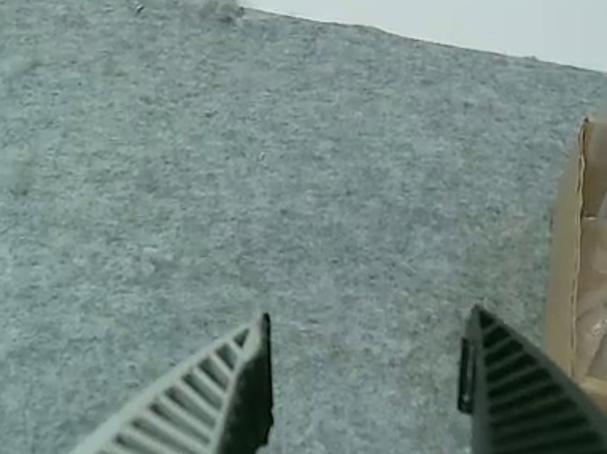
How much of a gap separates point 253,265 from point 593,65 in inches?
11.12

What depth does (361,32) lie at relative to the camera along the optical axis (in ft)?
1.577

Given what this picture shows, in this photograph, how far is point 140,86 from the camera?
421 millimetres

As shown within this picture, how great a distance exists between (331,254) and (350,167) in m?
0.067

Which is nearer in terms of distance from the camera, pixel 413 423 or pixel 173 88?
pixel 413 423

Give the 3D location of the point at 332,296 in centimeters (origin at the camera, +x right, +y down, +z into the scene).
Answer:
(1.2, 2.9, 30.2)

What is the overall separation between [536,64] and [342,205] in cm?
19.9

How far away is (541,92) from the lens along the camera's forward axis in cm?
43.3

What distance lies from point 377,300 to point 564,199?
0.322 ft

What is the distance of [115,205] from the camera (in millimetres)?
341

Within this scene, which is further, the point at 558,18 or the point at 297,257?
the point at 558,18

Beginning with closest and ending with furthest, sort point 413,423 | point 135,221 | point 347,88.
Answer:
point 413,423
point 135,221
point 347,88

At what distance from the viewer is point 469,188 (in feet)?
1.184

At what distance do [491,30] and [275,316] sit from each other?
27.2cm

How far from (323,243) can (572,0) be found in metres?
0.242

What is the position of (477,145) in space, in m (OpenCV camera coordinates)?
(0.096, -0.045, 0.390)

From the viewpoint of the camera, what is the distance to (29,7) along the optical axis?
1.601 ft

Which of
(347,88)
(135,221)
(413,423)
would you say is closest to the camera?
(413,423)

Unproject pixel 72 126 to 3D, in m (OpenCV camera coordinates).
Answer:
(-0.122, -0.054, 0.390)

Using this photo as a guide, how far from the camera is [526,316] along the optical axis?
0.296m

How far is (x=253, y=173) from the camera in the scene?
0.363m

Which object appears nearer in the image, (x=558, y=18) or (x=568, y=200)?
(x=568, y=200)

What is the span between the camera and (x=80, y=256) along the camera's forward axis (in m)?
0.315
